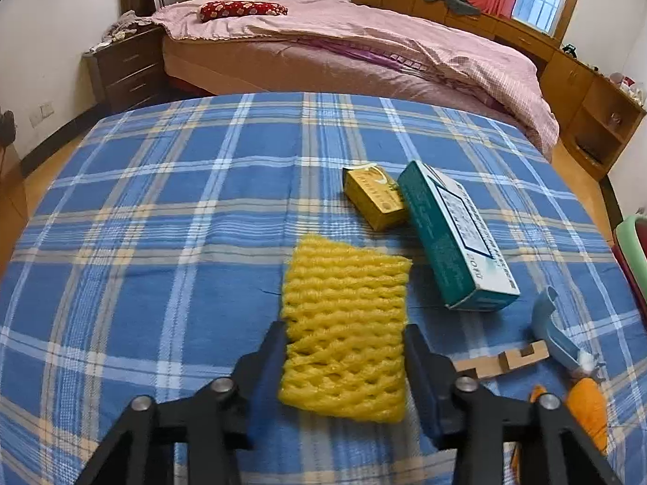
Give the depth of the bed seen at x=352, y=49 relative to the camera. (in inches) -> 29.2
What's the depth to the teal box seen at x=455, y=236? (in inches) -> 5.0
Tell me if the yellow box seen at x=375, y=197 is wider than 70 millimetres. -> No.
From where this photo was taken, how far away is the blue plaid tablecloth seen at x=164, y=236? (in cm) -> 14.7
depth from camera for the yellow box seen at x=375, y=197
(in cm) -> 16.6
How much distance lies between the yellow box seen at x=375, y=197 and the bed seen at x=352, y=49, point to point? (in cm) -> 84.4
